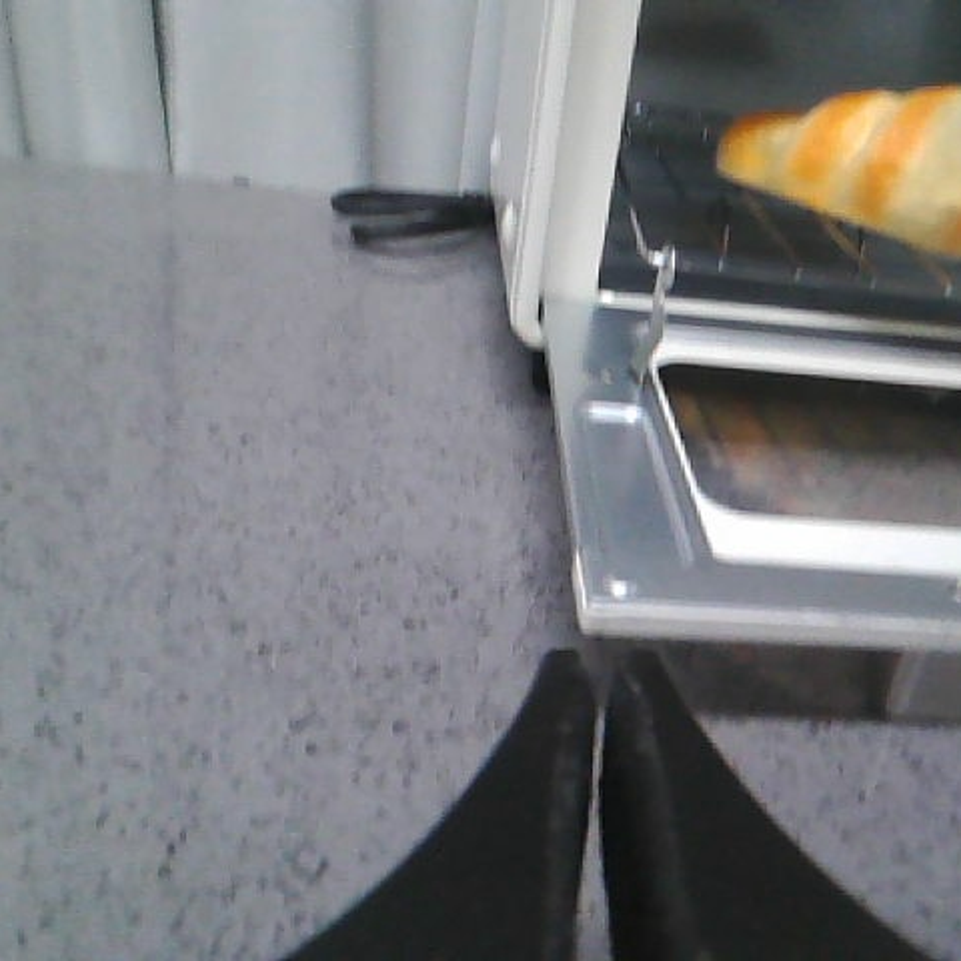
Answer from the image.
* **the oven offset left or right of the jaws:** Right: 119 millimetres.
* **the oven forward offset from the gripper tips along the tool axis:** 205 millimetres.
